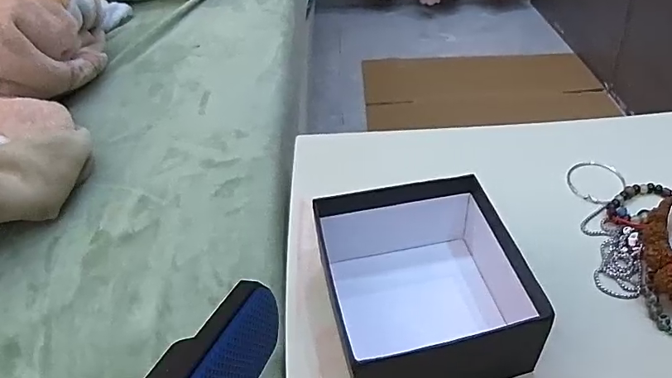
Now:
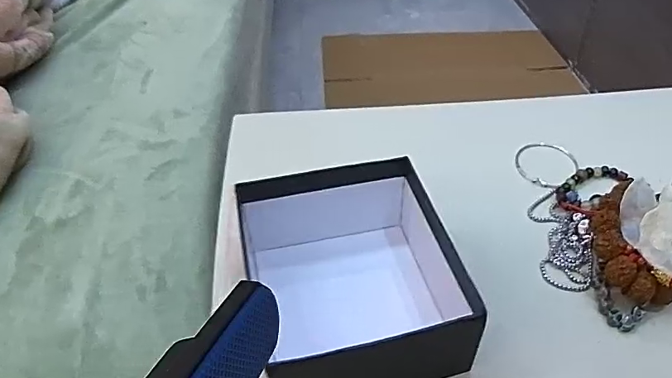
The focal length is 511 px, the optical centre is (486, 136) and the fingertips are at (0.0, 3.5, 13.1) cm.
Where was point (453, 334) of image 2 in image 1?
[518, 335]
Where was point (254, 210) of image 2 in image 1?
[330, 224]
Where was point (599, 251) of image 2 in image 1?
[649, 261]
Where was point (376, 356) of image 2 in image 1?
[446, 357]
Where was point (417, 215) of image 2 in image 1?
[482, 228]
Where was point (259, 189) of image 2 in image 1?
[334, 204]
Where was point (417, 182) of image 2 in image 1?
[484, 197]
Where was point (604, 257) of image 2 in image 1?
[653, 266]
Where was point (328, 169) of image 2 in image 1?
[399, 186]
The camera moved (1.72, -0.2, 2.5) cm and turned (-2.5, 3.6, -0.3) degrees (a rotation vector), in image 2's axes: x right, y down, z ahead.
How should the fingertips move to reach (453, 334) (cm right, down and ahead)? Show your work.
In image 1: (518, 335)
Lens distortion: too large to triangulate
Estimated depth ≈ 21.8 cm
Right of the camera ≈ -1.5 cm
Down from the camera ≈ 9.0 cm
From the fingertips = (right, down, depth) - fingertips = (-1.5, 9.0, 21.8) - (0.0, 3.5, 13.1) = (-1.5, 5.5, 8.7) cm
Between the fingers? no
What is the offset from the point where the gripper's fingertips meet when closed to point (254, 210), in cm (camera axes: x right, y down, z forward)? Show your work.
In image 1: (330, 224)
Lens distortion: too large to triangulate
Estimated depth ≈ 26.6 cm
Right of the camera ≈ -13.2 cm
Down from the camera ≈ 4.2 cm
From the fingertips = (right, down, depth) - fingertips = (-13.2, 4.2, 26.6) - (0.0, 3.5, 13.1) = (-13.2, 0.7, 13.5) cm
Between the fingers? no
